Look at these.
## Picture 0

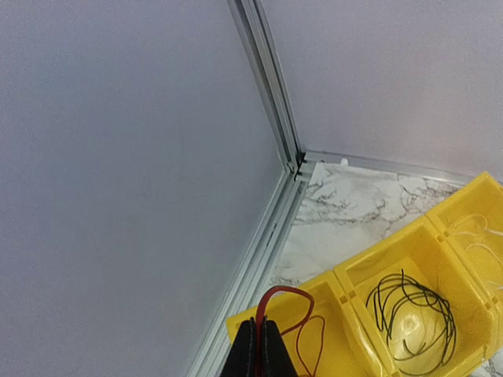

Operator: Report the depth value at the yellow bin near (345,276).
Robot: 9.4 inches
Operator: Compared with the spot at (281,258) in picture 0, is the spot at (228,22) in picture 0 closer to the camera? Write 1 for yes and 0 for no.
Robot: 1
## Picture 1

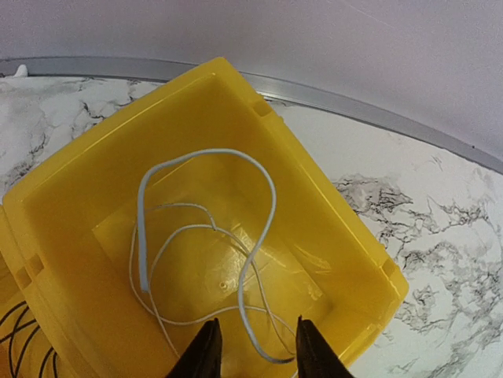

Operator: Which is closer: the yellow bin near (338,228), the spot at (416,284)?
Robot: the yellow bin near (338,228)
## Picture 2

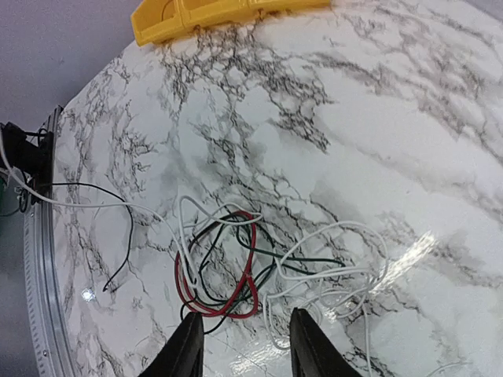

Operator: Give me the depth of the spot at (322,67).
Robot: 10.6 inches
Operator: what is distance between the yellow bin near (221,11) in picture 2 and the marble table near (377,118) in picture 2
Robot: 11.4 inches
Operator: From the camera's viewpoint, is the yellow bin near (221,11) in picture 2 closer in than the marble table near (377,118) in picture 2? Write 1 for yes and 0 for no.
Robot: 0
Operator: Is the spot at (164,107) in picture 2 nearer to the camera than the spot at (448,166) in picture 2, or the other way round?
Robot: the spot at (448,166) in picture 2
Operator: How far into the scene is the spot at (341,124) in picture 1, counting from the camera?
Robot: 8.4 inches
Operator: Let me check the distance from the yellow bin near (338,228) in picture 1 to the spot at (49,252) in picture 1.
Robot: 4.7 inches
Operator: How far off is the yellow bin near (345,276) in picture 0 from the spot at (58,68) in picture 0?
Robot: 11.8 inches
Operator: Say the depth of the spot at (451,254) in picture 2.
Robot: 6.0 inches
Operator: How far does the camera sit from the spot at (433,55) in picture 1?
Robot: 6.2 inches
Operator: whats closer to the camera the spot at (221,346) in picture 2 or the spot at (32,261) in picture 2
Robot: the spot at (221,346) in picture 2
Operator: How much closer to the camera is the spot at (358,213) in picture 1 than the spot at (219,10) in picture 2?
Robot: 6.2 inches
